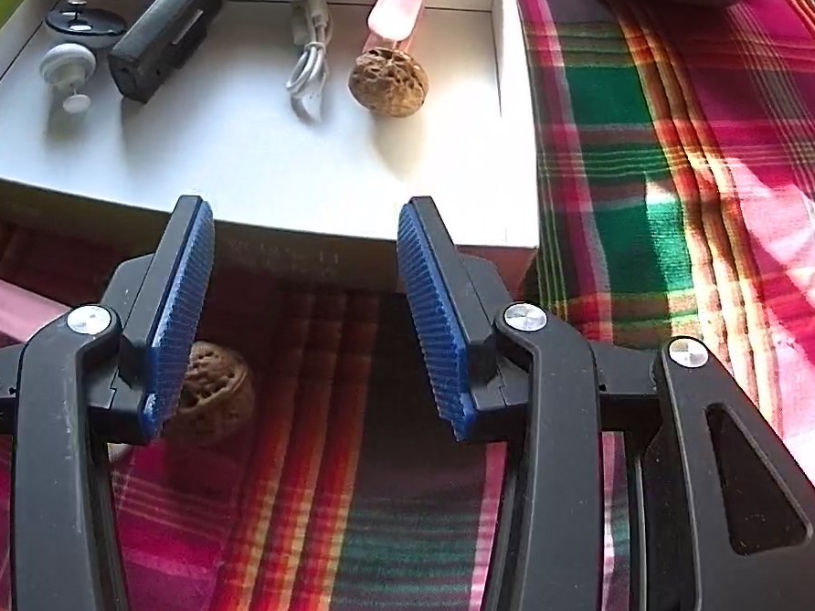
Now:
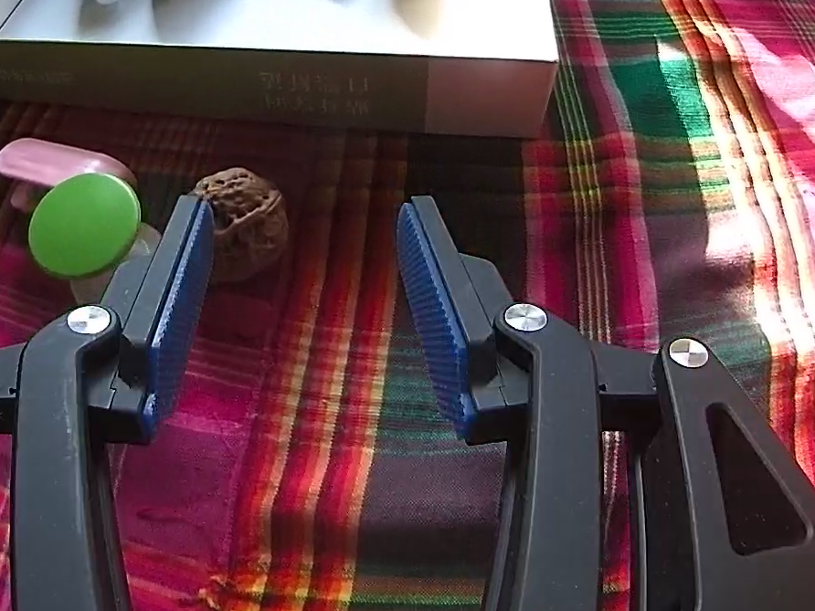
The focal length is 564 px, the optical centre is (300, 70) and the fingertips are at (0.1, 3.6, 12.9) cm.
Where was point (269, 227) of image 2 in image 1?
[233, 405]
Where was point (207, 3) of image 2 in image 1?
[178, 121]
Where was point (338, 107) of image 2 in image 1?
[307, 271]
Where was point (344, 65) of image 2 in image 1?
[315, 241]
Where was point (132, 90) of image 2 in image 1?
[97, 224]
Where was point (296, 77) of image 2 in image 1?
[265, 245]
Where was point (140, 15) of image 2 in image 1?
[108, 128]
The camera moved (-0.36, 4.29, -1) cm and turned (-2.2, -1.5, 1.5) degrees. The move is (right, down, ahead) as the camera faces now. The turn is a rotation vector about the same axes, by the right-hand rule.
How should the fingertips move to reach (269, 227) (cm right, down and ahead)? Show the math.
Match in image 1: (233, 405)
Lens distortion: too large to triangulate
Depth ≈ 14.3 cm
Right of the camera = (x - centre x) × depth / focal length = (269 - 300) × 14.3 / 564 = -0.8 cm
Down from the camera = (y - centre y) × depth / focal length = (227 - 70) × 14.3 / 564 = 4.0 cm
Offset = (right, down, depth) - fingertips = (-0.8, 4.0, 14.3) - (0.1, 3.6, 12.9) = (-0.9, 0.4, 1.4) cm
Would closing now pinch that exact spot? maybe
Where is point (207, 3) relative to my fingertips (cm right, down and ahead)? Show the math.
Match in image 1: (178, 121)
Lens distortion: small
Corrected for the turn = (178, 121) rotated by (2.2, 1.5, -1.5) degrees = (195, 102)
Shift in y = 102 - 3 = 99 px
Pixels from centre = 102 - 70 = 32 px
Depth = (focal length × move down - pixels from centre × move ahead) / shift = (564 × 4.29 - 32 × (-1)) / 99 = (2419.56 - (-32)) / 99 = 2451.56 / 99 = 24.8 cm
Right of the camera = (x - centre x) × depth / focal length = (207 - 300) × 24.8 / 564 = -4.1 cm
Down from the camera = (y - centre y) × depth / focal length = (3 - 70) × 24.8 / 564 = -2.9 cm
Offset = (right, down, depth) - fingertips = (-4.1, -2.9, 24.8) - (0.1, 3.6, 12.9) = (-4.2, -6.5, 11.9) cm
Would closing now pinch that exact spot? no
